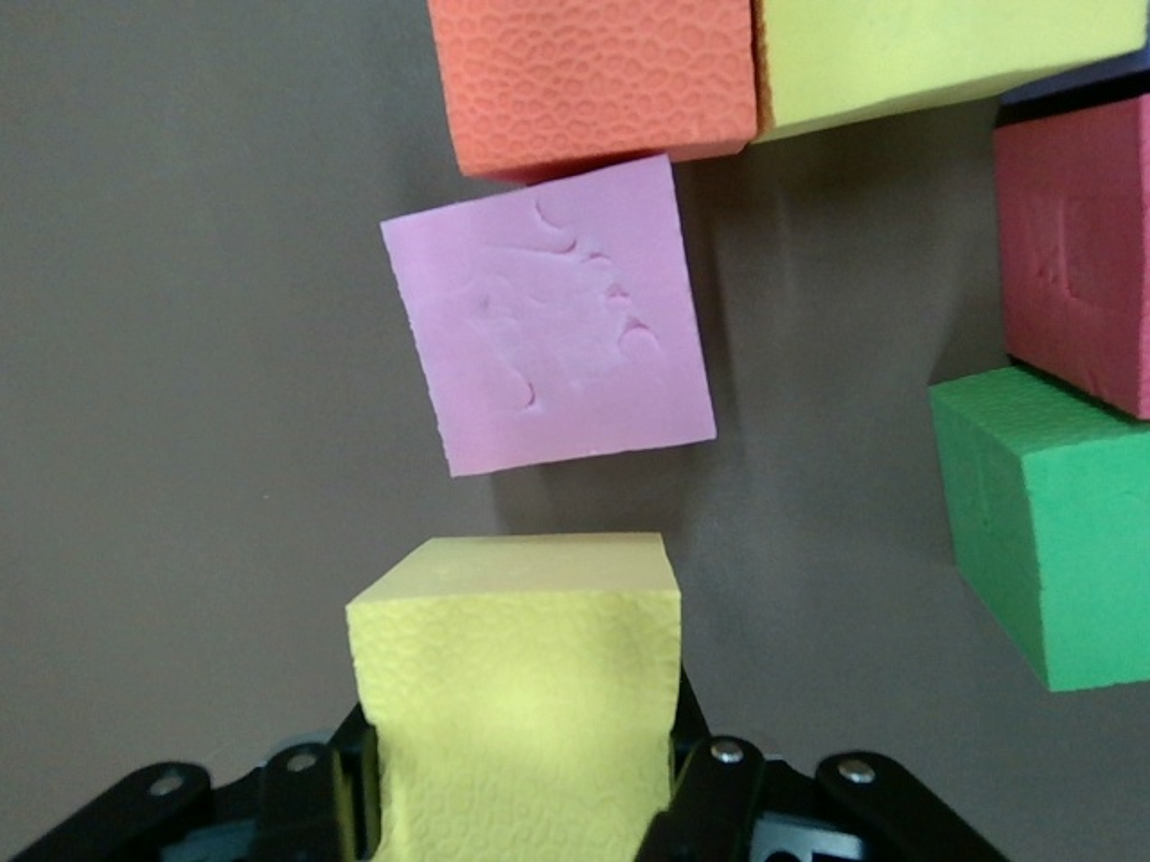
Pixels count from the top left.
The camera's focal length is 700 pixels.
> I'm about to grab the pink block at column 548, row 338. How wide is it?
2.4 inches
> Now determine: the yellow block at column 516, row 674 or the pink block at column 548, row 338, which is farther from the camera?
the pink block
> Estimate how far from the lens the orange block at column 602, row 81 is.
5.2 inches
